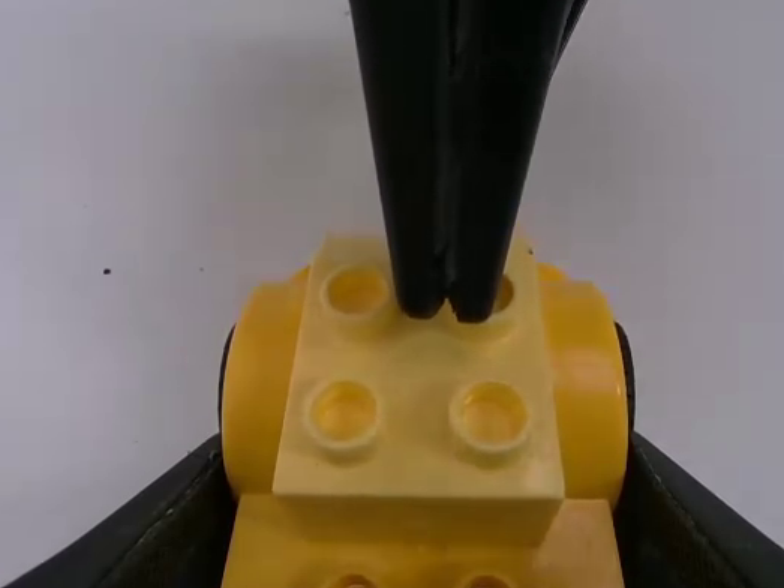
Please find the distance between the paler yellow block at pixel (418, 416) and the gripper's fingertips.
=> 3.6 centimetres
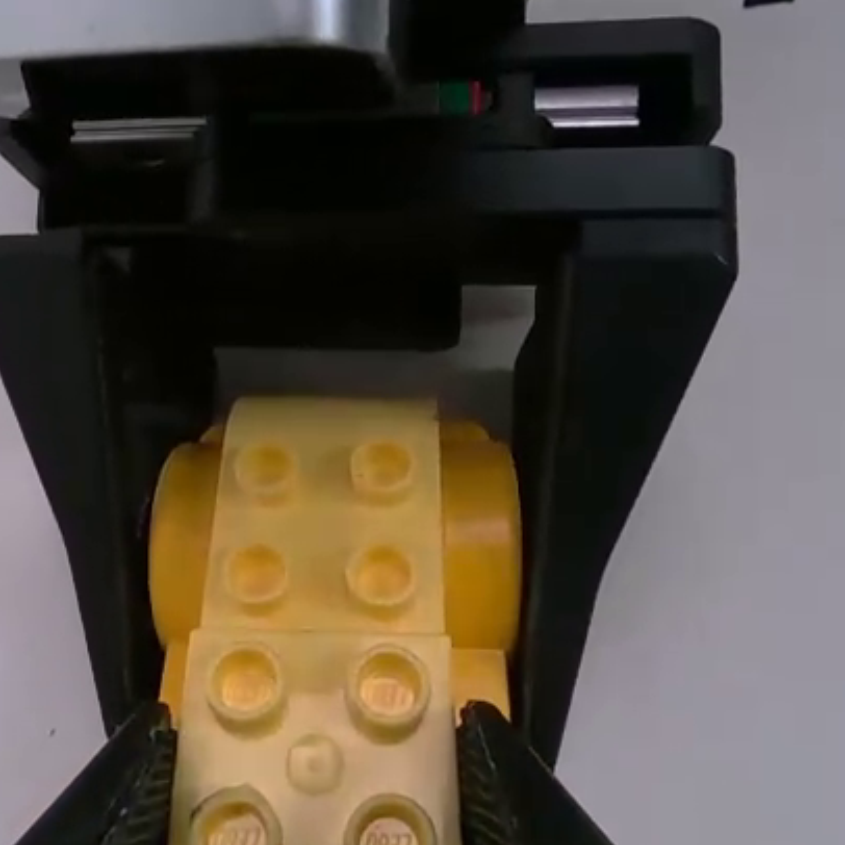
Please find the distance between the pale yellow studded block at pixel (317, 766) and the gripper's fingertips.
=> 0.8 centimetres
